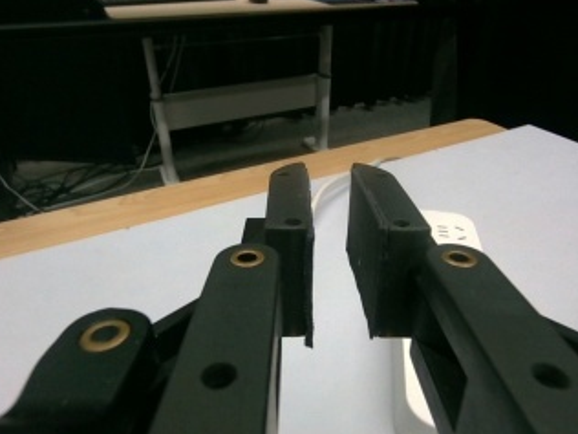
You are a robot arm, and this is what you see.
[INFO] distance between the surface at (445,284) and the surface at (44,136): 207cm
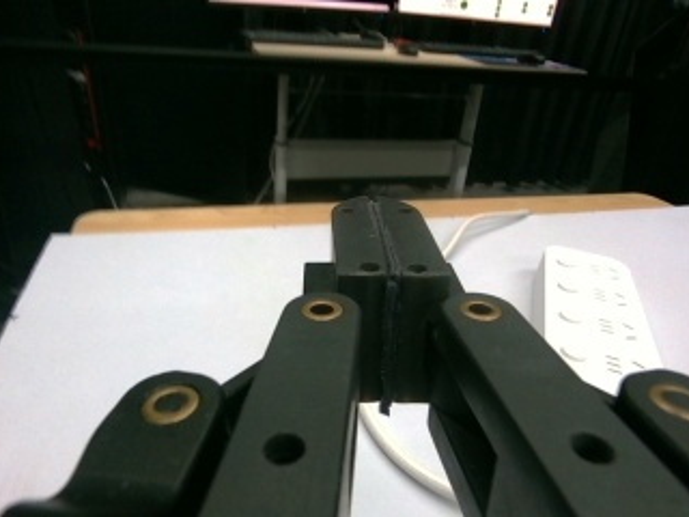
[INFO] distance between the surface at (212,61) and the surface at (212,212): 70cm
